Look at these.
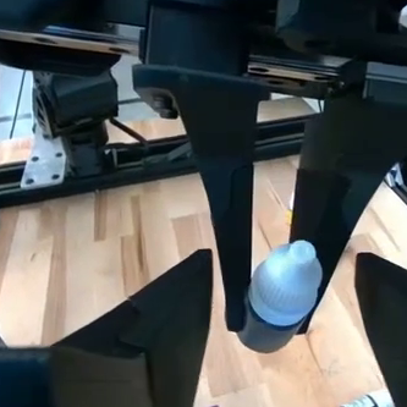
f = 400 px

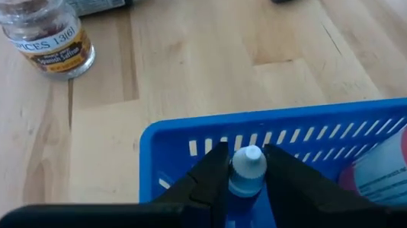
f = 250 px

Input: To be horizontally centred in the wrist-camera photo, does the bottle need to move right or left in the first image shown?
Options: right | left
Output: left
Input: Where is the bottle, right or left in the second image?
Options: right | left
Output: left
